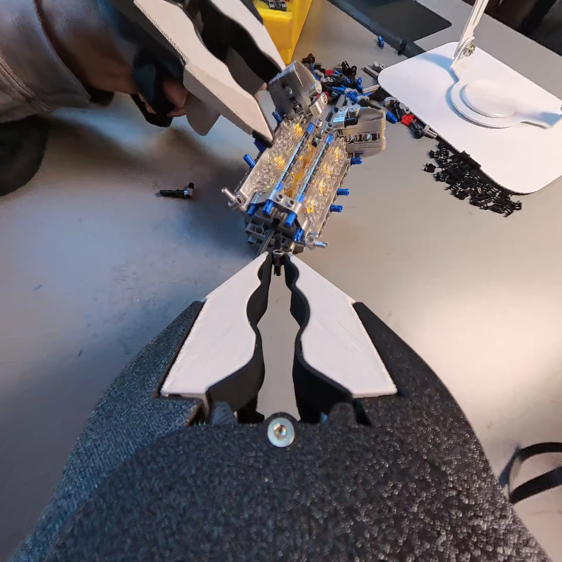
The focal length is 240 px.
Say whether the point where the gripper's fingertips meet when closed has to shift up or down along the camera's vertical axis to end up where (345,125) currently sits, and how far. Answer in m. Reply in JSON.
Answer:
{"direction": "up", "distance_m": 0.095}

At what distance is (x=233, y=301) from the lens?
0.316 feet

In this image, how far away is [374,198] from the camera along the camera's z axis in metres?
0.231

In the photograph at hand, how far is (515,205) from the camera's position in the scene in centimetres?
22.6

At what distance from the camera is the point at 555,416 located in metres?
0.164

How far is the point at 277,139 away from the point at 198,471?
182 mm

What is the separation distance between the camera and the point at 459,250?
0.211 meters

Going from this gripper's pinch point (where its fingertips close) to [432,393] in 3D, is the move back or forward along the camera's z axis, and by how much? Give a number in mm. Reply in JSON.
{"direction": "back", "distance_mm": 89}

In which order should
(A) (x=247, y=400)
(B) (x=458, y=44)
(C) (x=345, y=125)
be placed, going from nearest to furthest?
1. (A) (x=247, y=400)
2. (C) (x=345, y=125)
3. (B) (x=458, y=44)

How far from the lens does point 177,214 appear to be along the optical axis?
0.728 feet

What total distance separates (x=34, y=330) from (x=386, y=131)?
1.243 ft

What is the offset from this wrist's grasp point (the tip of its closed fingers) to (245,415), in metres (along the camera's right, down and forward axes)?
(-0.024, 0.107, 0.010)

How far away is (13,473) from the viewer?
0.489 ft

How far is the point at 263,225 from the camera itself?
0.160 meters

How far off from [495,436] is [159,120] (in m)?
0.386

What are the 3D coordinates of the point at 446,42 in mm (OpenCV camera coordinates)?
(230, -333, 329)

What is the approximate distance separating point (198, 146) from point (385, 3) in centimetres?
39.5

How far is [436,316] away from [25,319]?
0.325m

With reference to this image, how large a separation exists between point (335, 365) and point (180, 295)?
15.8 cm

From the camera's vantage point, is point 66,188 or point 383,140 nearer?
point 383,140

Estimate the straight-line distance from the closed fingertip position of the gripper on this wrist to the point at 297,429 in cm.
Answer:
11.1

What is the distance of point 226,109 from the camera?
15.4 centimetres

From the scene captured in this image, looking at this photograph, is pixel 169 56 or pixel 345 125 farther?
pixel 345 125

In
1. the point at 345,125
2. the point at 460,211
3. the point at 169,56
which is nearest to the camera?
the point at 169,56

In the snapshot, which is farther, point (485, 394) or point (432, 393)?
point (485, 394)

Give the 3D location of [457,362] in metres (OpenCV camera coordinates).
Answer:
(0.133, 0.061, 0.177)

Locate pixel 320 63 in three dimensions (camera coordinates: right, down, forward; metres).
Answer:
(0.052, -0.286, 0.309)
